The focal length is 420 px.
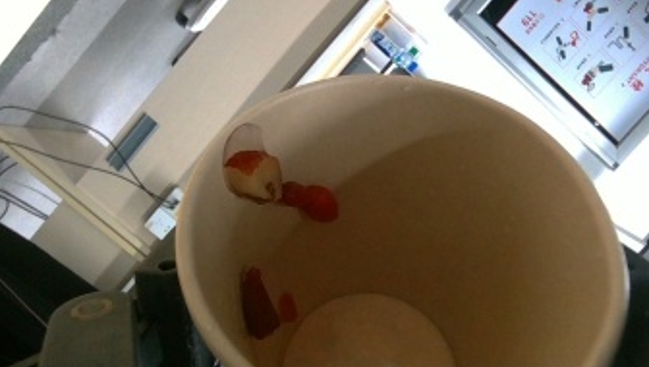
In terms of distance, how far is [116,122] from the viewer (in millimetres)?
2122

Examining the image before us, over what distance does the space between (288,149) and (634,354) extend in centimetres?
7.6

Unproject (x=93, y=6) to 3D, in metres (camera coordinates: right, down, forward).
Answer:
(-0.760, -0.583, 1.414)

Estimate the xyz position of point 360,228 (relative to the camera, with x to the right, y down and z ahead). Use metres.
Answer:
(0.011, 0.014, 0.131)

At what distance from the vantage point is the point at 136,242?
143.5 cm

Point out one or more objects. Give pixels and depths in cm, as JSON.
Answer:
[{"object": "cup", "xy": [472, 213], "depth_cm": 10.7}]

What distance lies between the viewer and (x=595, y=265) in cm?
7.1

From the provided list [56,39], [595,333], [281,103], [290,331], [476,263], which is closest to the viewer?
[595,333]

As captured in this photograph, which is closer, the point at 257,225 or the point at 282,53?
the point at 257,225

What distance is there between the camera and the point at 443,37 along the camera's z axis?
55.07 inches

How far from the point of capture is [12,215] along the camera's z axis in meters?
1.689

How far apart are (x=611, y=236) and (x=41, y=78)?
1.748 m

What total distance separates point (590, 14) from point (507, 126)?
1610mm

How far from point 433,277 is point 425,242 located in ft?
0.047

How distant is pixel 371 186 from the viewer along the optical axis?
0.389 feet

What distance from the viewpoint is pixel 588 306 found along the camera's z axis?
0.229ft

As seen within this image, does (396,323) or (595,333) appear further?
(396,323)

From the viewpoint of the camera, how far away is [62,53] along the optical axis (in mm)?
1448
